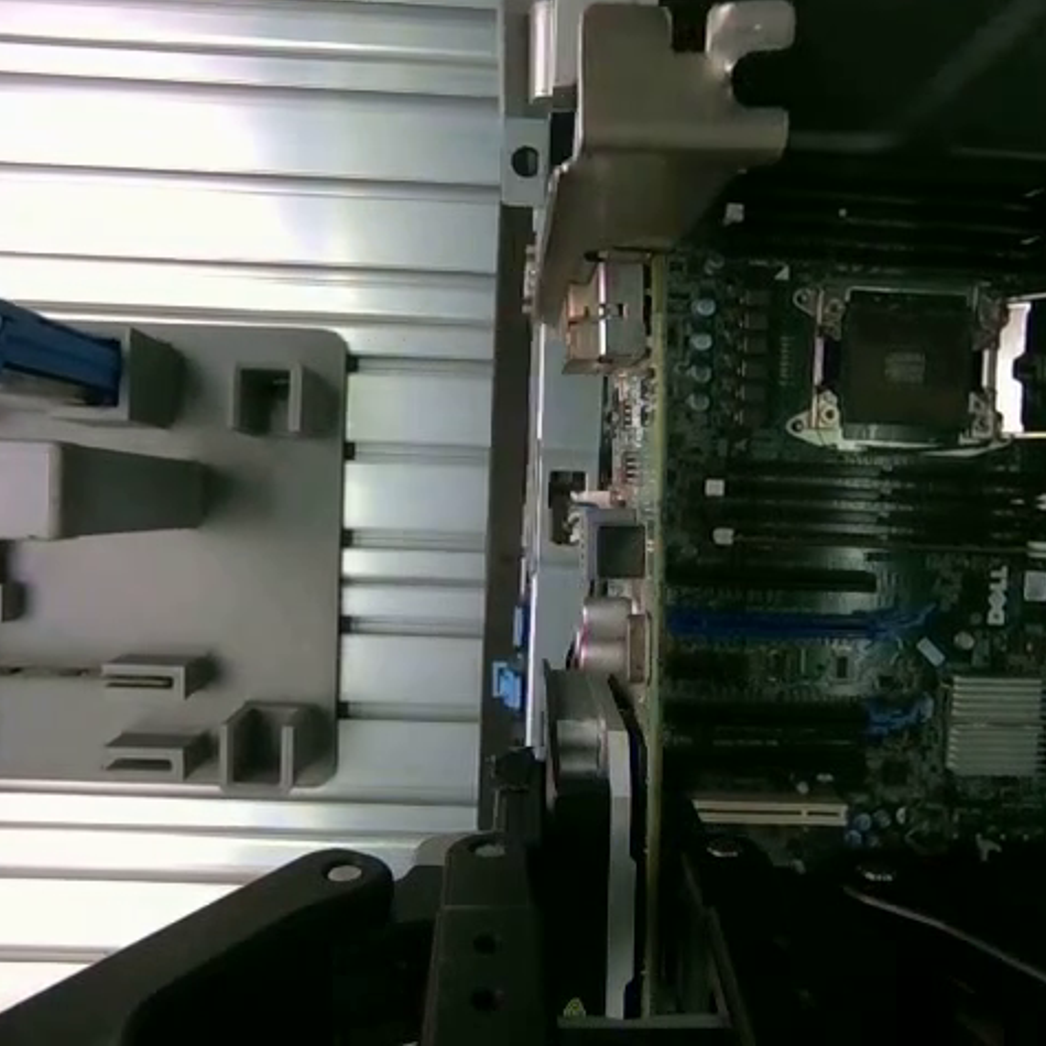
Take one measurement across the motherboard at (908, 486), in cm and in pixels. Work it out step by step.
Physical span ≈ 27.2 cm
Opposite edges: (904, 847), (912, 239)
Apparent span = √((912 - 904)² + (847 - 239)²) = 608 px
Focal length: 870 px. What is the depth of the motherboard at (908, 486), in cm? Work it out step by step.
Depth = focal length · physical span / apparent span = 870 · 27.2 / 608 = 38.9 cm
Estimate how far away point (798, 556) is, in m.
0.381
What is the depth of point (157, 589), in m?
0.390
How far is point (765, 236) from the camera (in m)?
0.374
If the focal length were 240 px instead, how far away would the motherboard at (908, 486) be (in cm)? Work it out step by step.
Depth = focal length · physical span / apparent span = 240 · 27.2 / 608 = 10.7 cm
